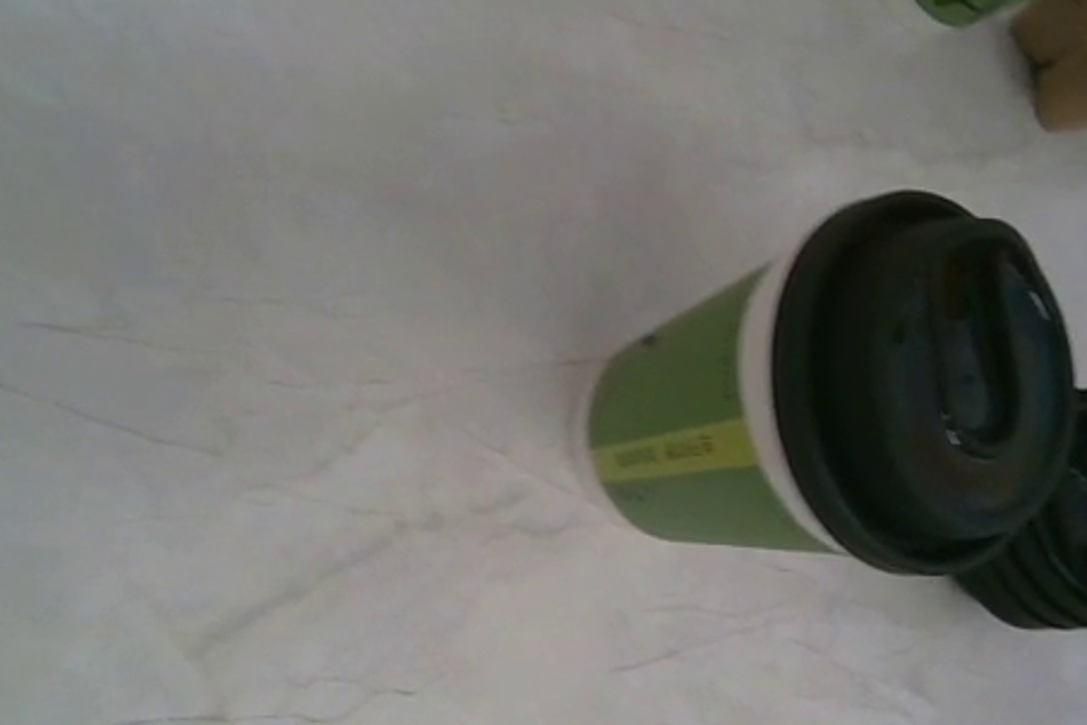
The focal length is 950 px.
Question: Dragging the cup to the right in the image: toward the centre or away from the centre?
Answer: away from the centre

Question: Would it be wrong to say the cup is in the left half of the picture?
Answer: yes

